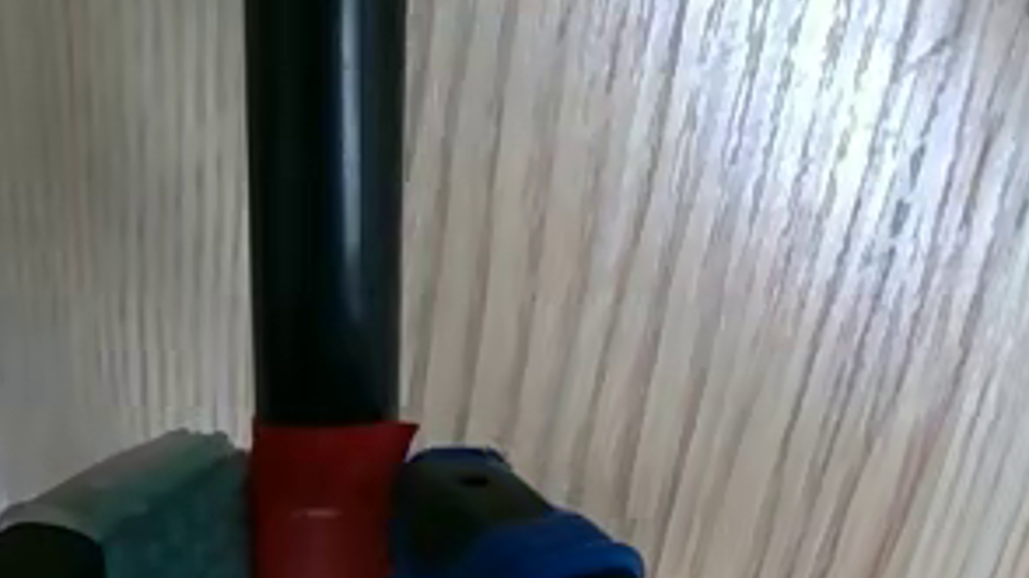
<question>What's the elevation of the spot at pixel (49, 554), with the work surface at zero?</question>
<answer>Around 6.1 centimetres</answer>
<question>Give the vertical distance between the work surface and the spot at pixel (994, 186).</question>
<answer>Around 0.0 centimetres</answer>
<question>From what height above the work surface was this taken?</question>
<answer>Around 13.6 centimetres</answer>
